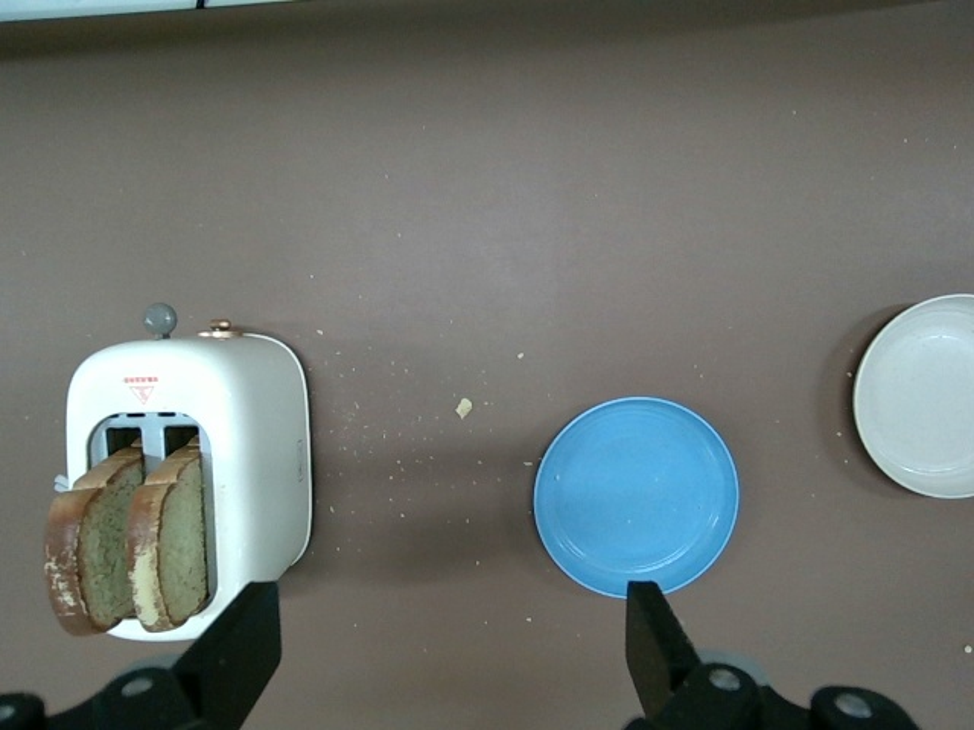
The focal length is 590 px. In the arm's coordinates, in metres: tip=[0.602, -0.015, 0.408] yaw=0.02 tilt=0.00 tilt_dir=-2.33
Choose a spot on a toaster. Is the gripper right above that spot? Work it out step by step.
Toaster: at (229, 387)
Where the gripper would land: (483, 396)
Offset right in the picture ≈ -0.179 m
Offset up in the picture ≈ 0.031 m
Picture right, in the arm's axes = (cos(yaw), sin(yaw)) = (cos(0.02), sin(0.02)) = (1.000, 0.020)
Picture up, in the arm's axes = (-sin(yaw), cos(yaw)) = (-0.020, 1.000)
Move = offset right · picture right + offset up · picture up = -0.179 · (1.000, 0.020) + 0.031 · (-0.020, 1.000) = (-0.180, 0.027) m
Goal = tip + move = (0.602, -0.015) + (-0.180, 0.027) = (0.422, 0.012) m
Length of the move = √((-0.180)² + 0.027²) = 0.182 m
Lined up (within 0.02 m)? 0.182 ≥ 0.02, so no
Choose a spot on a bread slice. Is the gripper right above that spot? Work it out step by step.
Bread slice: at (168, 528)
Where the gripper would land: (483, 396)
Offset right in the picture ≈ -0.194 m
Offset up in the picture ≈ -0.051 m
Picture right, in the arm's axes = (cos(yaw), sin(yaw)) = (cos(0.02), sin(0.02)) = (1.000, 0.020)
Picture up, in the arm's axes = (-sin(yaw), cos(yaw)) = (-0.020, 1.000)
Move = offset right · picture right + offset up · picture up = -0.194 · (1.000, 0.020) + (-0.051) · (-0.020, 1.000) = (-0.193, -0.055) m
Goal = tip + move = (0.602, -0.015) + (-0.193, -0.055) = (0.409, -0.070) m
Length of the move = √((-0.193)² + (-0.055)²) = 0.201 m
Lined up (within 0.02 m)? 0.201 ≥ 0.02, so no
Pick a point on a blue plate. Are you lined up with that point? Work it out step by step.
Blue plate: at (636, 478)
Where the gripper would land: (483, 396)
Offset right in the picture ≈ 0.149 m
Offset up in the picture ≈ -0.082 m
Picture right, in the arm's axes = (cos(yaw), sin(yaw)) = (cos(0.02), sin(0.02)) = (1.000, 0.020)
Picture up, in the arm's axes = (-sin(yaw), cos(yaw)) = (-0.020, 1.000)
Move = offset right · picture right + offset up · picture up = 0.149 · (1.000, 0.020) + (-0.082) · (-0.020, 1.000) = (0.151, -0.079) m
Goal = tip + move = (0.602, -0.015) + (0.151, -0.079) = (0.753, -0.094) m
Length of the move = √(0.151² + (-0.079)²) = 0.170 m
Lined up (within 0.02 m)? 0.170 ≥ 0.02, so no
